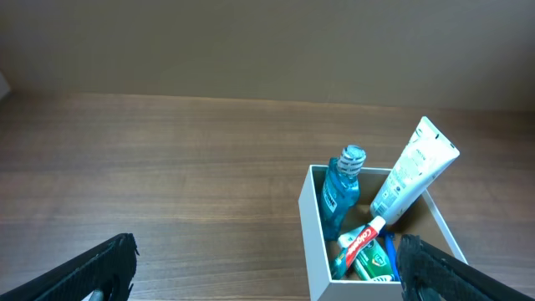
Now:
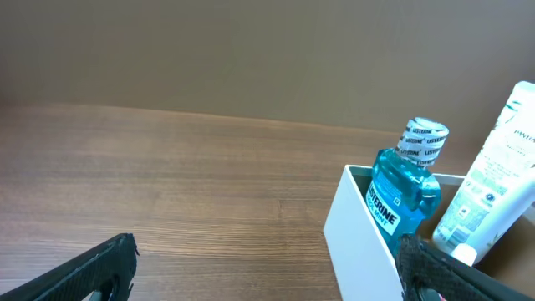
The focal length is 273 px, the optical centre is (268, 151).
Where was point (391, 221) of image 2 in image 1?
[333, 205]
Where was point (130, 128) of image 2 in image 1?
[153, 118]
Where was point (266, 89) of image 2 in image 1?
[261, 76]
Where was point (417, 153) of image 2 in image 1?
[346, 170]
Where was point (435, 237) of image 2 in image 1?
[371, 207]
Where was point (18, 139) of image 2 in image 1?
[75, 135]
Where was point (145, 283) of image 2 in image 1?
[186, 240]
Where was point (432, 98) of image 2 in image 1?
[406, 78]
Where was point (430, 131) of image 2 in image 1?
[352, 159]
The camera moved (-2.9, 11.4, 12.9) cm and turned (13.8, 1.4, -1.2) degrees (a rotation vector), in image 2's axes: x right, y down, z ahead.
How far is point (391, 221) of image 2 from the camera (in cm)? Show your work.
Same point in image 1: (333, 205)
Lens distortion: small
Corrected for the turn = (333, 205) rotated by (-13.8, -1.4, 1.2) degrees = (329, 279)
Shift in x = 329 - 391 = -62 px
Pixels from centre = 329 - 268 = 61 px
Depth = (focal length * move right - pixels from centre * move ahead) / shift = (273 * (-2.9) - 61 * 12.9) / (-62) = (-791.7 - 786.9) / (-62) = -1578.6 / (-62) = 25.5 cm
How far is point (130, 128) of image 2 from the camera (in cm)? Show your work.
Same point in image 1: (153, 118)
Lens distortion: small
Corrected for the turn = (153, 118) rotated by (-13.8, -1.4, 1.2) degrees = (145, 182)
Shift in y = 182 - 128 = 54 px
Pixels from centre = 182 - 151 = 31 px
Depth = (focal length * move down - pixels from centre * move ahead) / shift = (273 * 11.4 - 31 * 12.9) / 54 = (3112.2 - 399.9) / 54 = 2712.3 / 54 = 50.2 cm
